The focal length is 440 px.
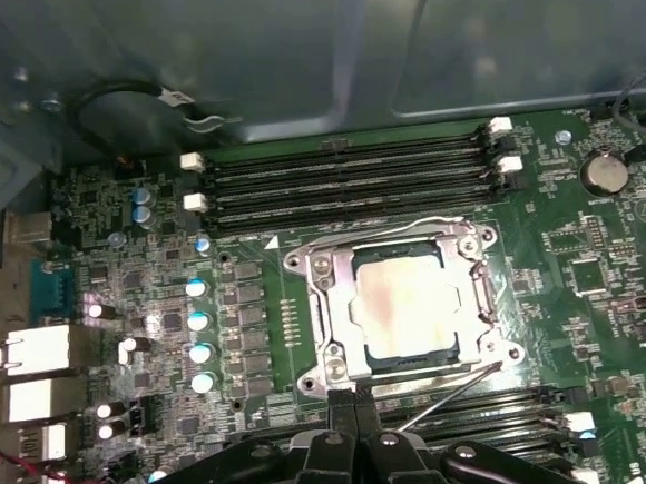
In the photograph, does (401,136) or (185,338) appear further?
(401,136)

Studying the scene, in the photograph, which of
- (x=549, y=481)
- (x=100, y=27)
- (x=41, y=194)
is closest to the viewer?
(x=549, y=481)

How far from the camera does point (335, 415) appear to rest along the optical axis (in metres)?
0.14

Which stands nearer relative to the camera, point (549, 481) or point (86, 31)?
point (549, 481)

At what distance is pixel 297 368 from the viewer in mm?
198

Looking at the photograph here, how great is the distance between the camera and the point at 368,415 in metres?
0.13

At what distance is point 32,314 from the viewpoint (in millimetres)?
190

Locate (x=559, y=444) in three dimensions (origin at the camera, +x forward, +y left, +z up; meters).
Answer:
(0.181, -0.098, -0.084)

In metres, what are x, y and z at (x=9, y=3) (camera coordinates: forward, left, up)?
(0.127, 0.091, 0.069)

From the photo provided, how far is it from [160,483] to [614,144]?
0.25 meters

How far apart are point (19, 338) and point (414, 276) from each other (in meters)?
0.16

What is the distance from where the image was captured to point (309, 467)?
98mm

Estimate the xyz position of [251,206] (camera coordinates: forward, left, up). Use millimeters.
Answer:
(213, 34, 17)

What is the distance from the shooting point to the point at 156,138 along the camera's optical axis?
20.8 cm

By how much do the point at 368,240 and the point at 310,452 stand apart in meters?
0.12

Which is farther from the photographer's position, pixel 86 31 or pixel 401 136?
pixel 401 136

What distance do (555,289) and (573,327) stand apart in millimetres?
19

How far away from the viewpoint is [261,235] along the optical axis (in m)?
0.21

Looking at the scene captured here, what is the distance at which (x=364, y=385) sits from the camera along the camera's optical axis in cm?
19.4

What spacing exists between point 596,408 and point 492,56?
16.2 centimetres

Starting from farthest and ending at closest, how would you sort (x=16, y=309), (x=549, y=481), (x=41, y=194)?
(x=41, y=194), (x=16, y=309), (x=549, y=481)

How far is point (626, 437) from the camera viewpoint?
19.3 cm

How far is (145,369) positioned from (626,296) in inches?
8.90
